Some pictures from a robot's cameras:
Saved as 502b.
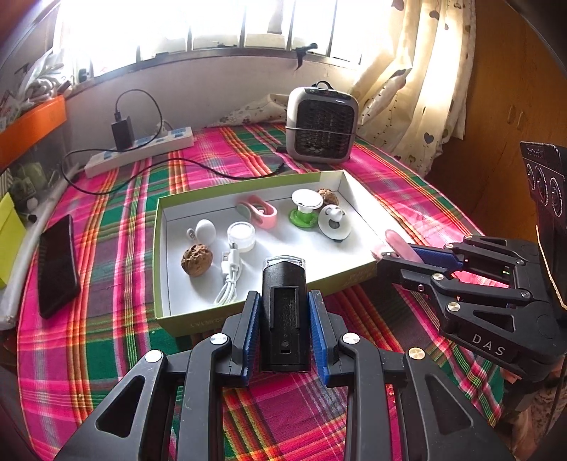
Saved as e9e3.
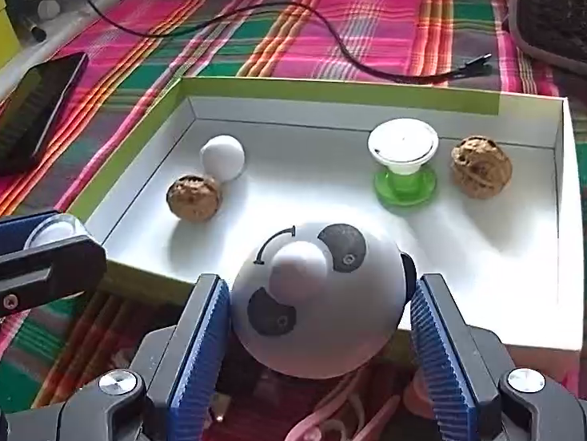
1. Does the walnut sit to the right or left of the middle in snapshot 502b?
Left
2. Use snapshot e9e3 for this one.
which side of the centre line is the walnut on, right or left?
Right
